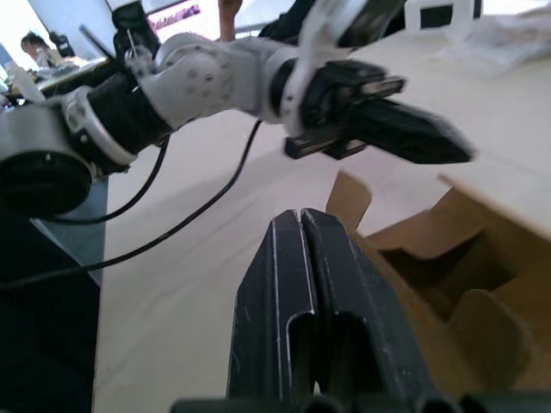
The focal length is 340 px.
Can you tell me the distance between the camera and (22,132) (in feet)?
0.745

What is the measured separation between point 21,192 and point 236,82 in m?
0.173

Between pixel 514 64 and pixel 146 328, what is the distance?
0.566 meters

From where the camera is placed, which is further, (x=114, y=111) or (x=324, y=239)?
(x=114, y=111)

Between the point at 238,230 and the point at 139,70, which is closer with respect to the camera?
the point at 139,70

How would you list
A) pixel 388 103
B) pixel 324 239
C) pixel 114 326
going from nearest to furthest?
pixel 324 239, pixel 388 103, pixel 114 326

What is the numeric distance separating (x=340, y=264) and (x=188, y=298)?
249 mm

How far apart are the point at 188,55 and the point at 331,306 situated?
8.78 inches

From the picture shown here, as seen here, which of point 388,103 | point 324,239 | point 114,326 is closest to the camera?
point 324,239

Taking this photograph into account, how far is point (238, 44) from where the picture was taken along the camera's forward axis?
25.6 centimetres

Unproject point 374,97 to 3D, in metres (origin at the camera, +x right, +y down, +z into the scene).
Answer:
(0.064, -0.070, 0.217)

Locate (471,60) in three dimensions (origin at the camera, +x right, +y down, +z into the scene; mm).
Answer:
(300, -220, 506)

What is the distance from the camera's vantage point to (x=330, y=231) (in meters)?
0.076

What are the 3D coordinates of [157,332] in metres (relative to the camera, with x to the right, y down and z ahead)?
(-0.094, 0.102, 0.271)

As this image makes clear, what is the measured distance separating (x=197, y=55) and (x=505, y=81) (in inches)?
17.24

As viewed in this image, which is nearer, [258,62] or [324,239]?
[324,239]

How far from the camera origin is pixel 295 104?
0.227m

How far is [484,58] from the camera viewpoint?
1.580 ft

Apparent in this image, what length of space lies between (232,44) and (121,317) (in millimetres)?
247

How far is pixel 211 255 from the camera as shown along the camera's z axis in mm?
325

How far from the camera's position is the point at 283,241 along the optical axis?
0.073 metres

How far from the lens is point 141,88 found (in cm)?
24.0

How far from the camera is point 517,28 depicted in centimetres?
46.0
